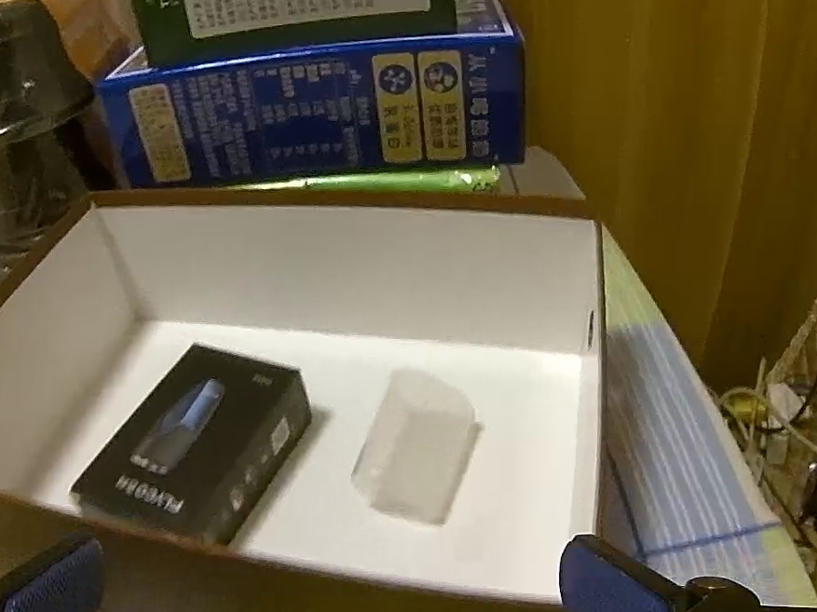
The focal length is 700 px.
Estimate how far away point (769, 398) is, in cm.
73.7
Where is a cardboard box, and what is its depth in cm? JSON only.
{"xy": [419, 100], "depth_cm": 41.2}
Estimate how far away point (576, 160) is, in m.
0.675
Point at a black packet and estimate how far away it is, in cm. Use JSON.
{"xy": [197, 453], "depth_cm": 36.5}
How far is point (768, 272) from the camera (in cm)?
78.9
